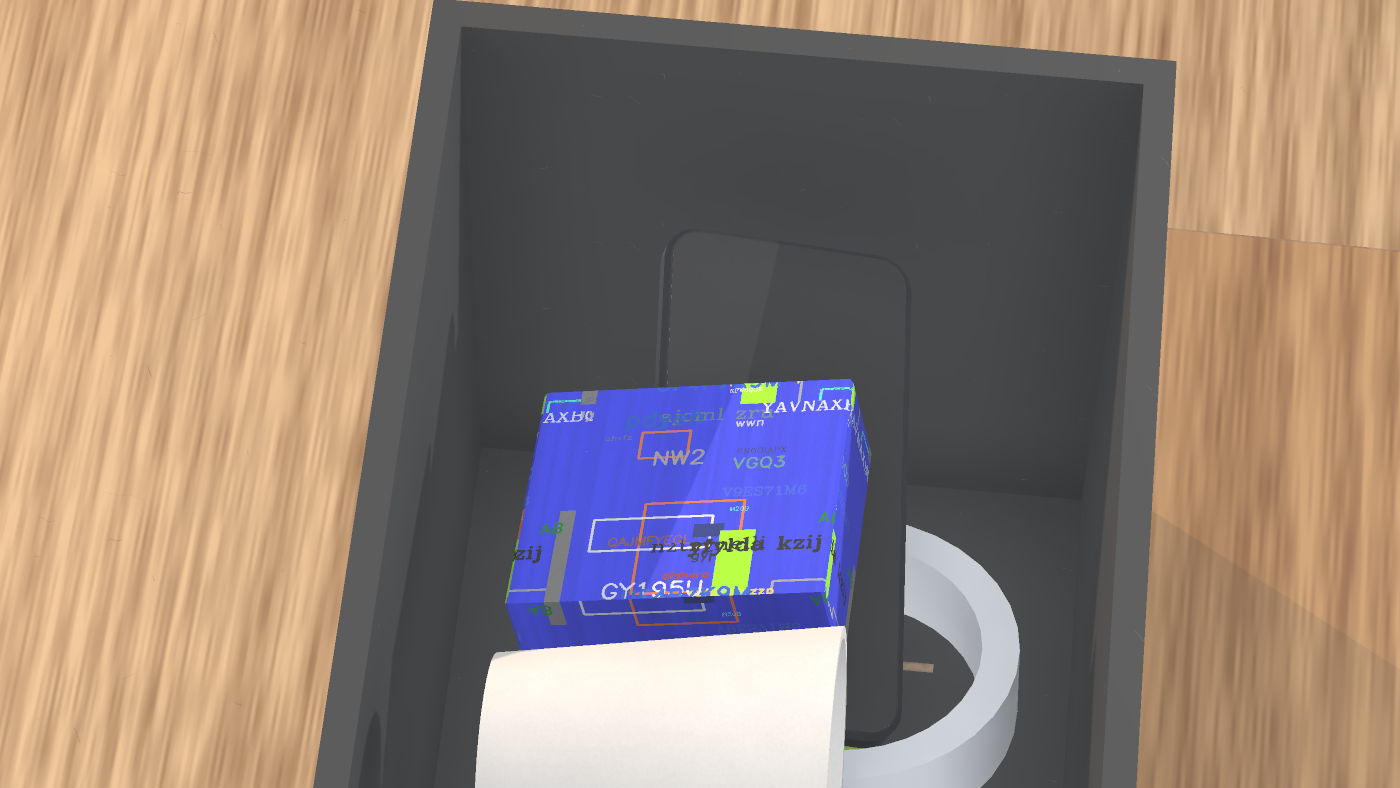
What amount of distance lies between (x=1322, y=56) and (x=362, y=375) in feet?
1.762

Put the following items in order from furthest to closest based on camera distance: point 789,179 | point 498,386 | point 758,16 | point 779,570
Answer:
1. point 758,16
2. point 498,386
3. point 789,179
4. point 779,570

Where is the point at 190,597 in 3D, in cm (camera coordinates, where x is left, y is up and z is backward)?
(25.0, -10.0, -247.2)

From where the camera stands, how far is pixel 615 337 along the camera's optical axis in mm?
1476

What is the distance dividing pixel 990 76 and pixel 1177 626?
232 millimetres

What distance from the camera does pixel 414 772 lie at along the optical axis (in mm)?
1407

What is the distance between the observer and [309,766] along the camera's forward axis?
7.950 feet

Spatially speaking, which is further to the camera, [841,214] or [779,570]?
[841,214]

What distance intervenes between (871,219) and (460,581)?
0.184 metres

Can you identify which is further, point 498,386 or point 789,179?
point 498,386

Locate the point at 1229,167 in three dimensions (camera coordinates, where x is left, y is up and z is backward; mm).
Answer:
(-275, 117, -2615)

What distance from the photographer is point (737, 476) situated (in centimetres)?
132.1

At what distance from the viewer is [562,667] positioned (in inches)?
49.56

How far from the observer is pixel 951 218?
1.407 meters

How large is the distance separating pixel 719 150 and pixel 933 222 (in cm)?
6.6

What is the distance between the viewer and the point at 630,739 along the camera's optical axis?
1.241 meters

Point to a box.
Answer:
[690, 513]

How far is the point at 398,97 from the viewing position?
2632 mm
